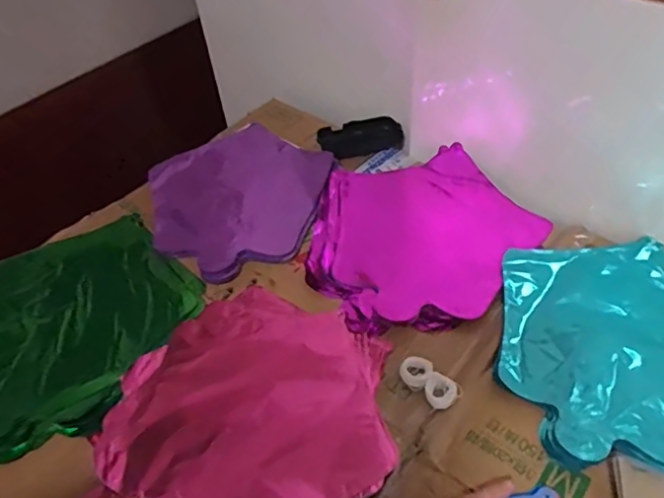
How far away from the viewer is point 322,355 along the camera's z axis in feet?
1.743

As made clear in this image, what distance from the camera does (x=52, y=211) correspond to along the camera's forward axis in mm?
1138

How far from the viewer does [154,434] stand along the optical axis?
19.12 inches

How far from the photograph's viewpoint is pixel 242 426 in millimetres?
489

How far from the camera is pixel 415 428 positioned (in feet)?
1.599

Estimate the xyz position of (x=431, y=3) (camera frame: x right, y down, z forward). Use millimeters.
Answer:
(104, -256, 586)

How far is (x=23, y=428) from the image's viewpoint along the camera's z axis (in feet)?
1.633

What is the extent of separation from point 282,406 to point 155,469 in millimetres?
116

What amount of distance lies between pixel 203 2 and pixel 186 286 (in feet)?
2.065

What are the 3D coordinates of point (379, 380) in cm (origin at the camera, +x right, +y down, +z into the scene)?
(4.4, 12.1, 51.9)

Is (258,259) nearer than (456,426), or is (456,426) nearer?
(456,426)

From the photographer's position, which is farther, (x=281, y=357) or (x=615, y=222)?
(x=615, y=222)

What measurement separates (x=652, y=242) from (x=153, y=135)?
2.945ft

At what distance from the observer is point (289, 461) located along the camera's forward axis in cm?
47.0

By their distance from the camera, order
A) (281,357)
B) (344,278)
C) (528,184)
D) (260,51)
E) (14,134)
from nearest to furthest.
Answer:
(281,357) → (344,278) → (528,184) → (14,134) → (260,51)

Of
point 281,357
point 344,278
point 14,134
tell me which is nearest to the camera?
point 281,357

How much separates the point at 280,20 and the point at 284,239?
579 mm

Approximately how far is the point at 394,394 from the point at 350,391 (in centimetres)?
4.0

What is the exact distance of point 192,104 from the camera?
43.52 inches

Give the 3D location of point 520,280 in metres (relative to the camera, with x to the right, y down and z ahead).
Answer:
(0.190, 0.032, 0.567)

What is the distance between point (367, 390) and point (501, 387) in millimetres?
120

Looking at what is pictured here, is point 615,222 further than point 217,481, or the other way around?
point 615,222

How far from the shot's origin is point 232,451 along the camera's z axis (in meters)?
0.476
